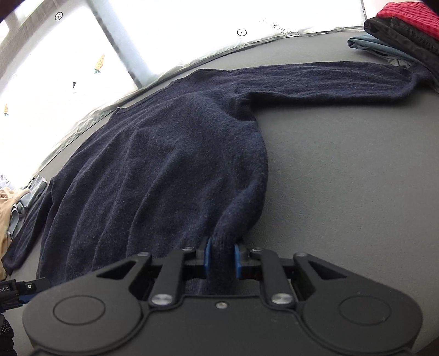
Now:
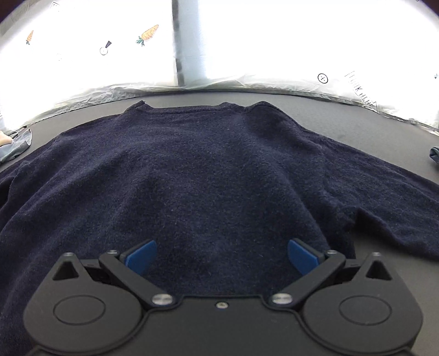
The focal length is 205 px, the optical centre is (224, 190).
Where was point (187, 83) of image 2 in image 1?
[144, 84]
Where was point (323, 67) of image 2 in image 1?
[238, 23]
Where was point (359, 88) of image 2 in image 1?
[274, 25]
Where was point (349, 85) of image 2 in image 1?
[265, 26]
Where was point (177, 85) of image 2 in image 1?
[137, 89]
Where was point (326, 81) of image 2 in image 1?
[245, 33]
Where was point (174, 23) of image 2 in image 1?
[114, 48]
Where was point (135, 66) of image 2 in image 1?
[101, 90]
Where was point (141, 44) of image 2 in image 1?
[98, 72]
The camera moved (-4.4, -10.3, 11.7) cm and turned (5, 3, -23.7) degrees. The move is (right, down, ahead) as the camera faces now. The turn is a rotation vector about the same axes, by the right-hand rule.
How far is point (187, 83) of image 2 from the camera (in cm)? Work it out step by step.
Same point in image 1: (144, 84)
Lens distortion: too large to triangulate
Estimated depth ≈ 45.0 cm
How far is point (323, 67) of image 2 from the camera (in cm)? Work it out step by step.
Same point in image 1: (238, 23)
Lens distortion: too large to triangulate
Estimated depth ≈ 41.3 cm
